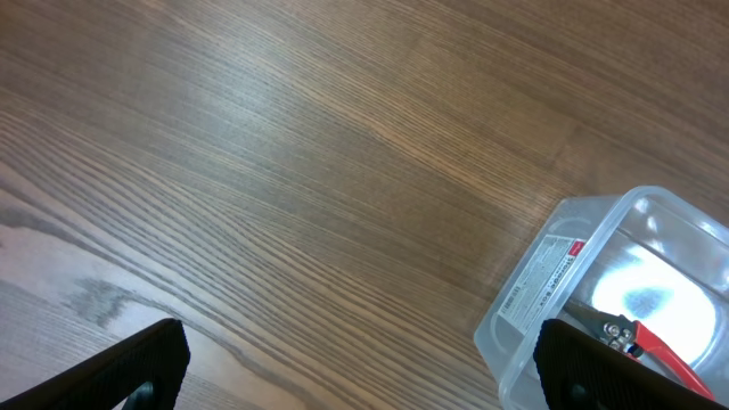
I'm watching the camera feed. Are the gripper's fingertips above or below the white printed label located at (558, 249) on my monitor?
Below
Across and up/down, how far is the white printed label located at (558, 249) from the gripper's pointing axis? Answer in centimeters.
Right by 15 centimeters, then down by 8 centimeters
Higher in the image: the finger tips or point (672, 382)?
The finger tips
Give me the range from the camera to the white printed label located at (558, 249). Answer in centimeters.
About 28 centimeters
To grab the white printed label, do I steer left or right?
Right
